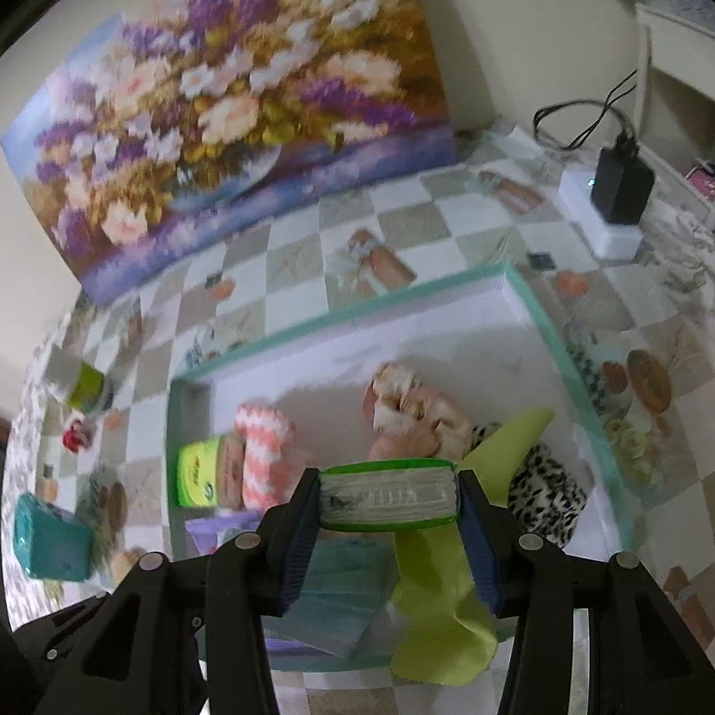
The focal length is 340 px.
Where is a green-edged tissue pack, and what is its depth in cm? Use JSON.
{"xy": [389, 495], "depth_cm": 10.8}
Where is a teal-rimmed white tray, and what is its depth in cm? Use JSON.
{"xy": [379, 304], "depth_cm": 24.5}
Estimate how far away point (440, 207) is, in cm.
31.0
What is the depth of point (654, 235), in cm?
25.3
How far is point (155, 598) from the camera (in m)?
0.05
